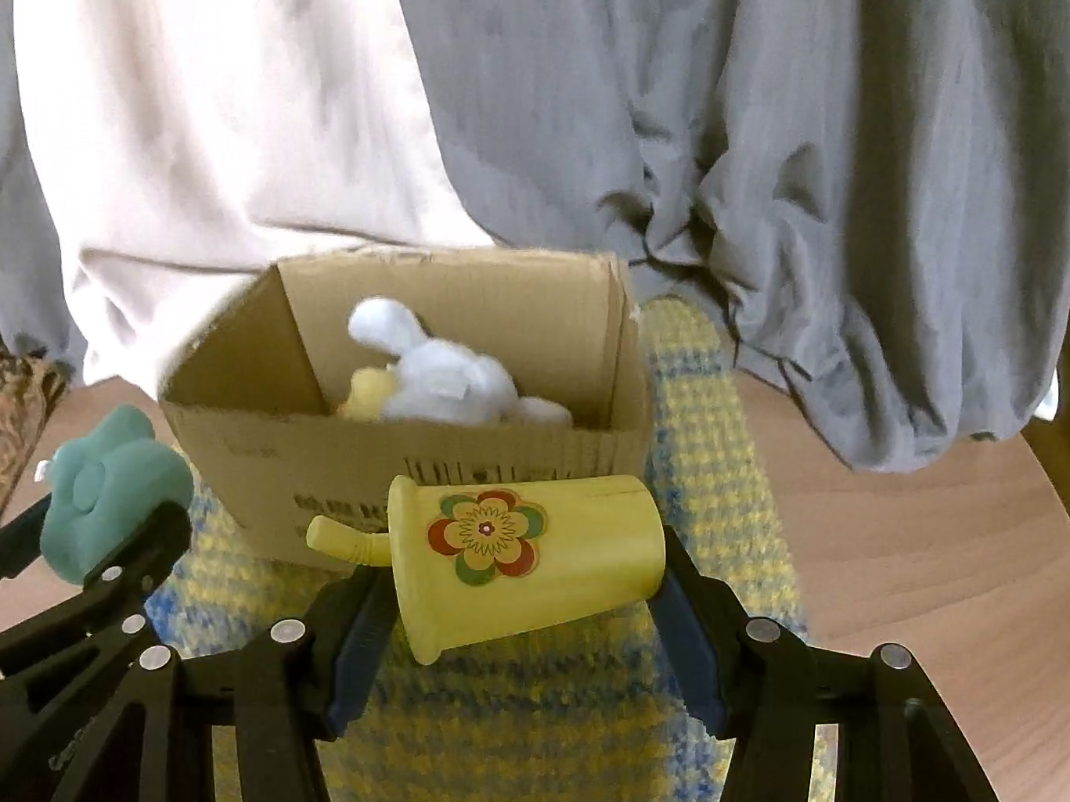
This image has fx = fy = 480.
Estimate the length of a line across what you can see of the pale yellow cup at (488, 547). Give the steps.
Real size ~ 3.2 cm
Opposite edges: (470, 485), (514, 633)
Size in pixels = sqrt((514 - 470)**2 + (633 - 485)**2) = 154 px
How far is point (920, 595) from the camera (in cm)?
25.3
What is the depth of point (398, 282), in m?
0.296
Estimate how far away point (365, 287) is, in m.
0.300
